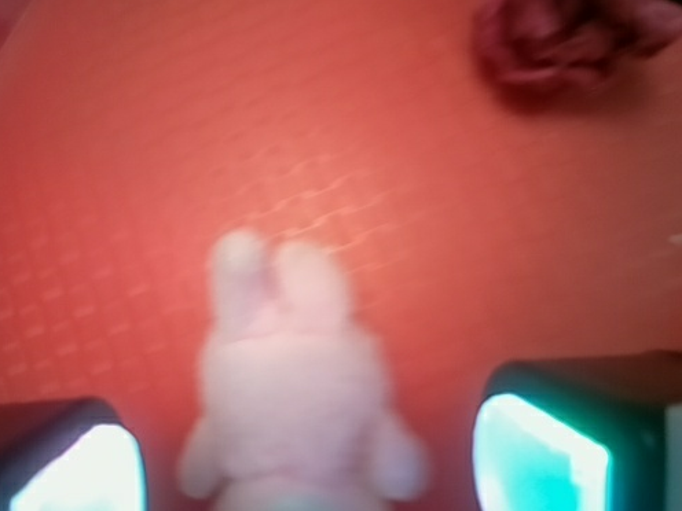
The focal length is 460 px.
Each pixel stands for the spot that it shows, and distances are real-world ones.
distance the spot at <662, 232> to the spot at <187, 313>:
0.129 m.
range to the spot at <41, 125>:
0.126 m.
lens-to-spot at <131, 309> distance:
0.116 m.
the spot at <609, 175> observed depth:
0.125 m.
